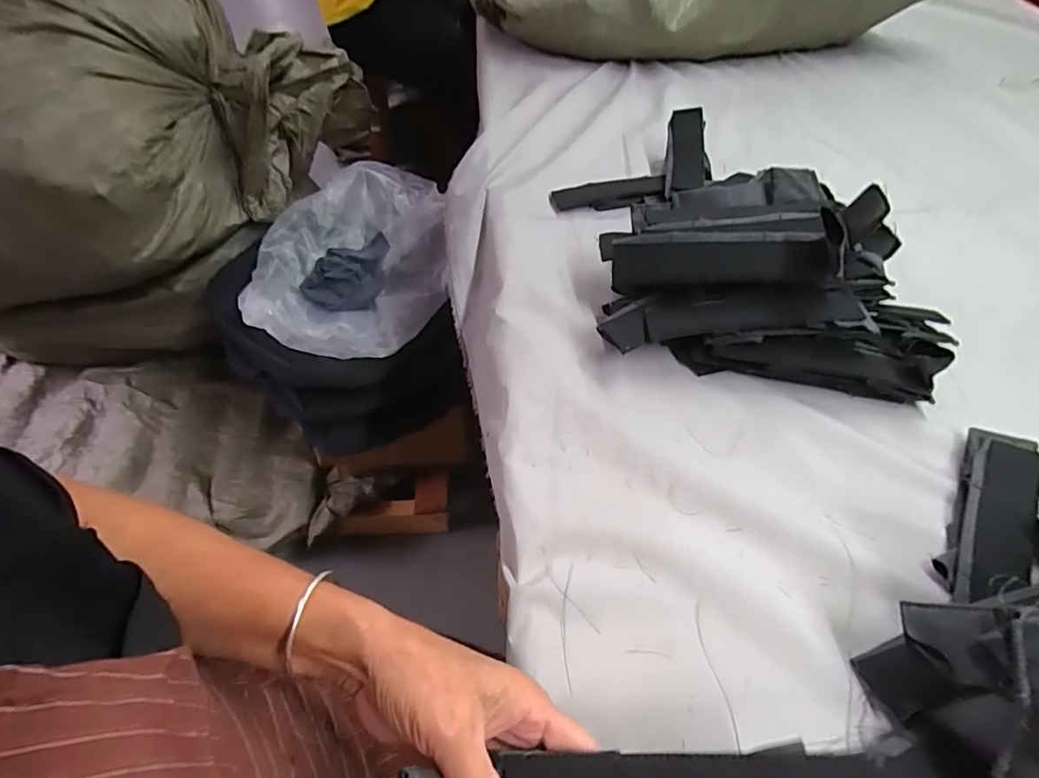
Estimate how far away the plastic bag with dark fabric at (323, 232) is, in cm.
92.5
